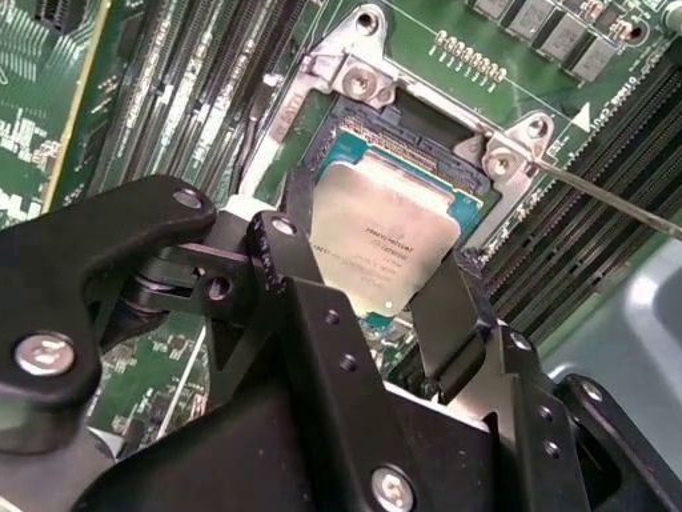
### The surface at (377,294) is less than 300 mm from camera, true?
yes

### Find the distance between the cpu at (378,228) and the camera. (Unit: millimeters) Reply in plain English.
The distance from the camera to the cpu at (378,228) is 146 mm.

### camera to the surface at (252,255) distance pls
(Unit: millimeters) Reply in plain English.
The surface at (252,255) sits 106 mm from the camera.

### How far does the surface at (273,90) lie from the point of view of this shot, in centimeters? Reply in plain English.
The camera sees the surface at (273,90) at a depth of 14.1 cm.

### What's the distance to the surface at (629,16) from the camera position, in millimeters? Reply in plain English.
The camera is separated from the surface at (629,16) by 134 mm.

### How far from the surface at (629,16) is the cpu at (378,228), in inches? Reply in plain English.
The estimated distance from the surface at (629,16) to the cpu at (378,228) is 3.3 in.

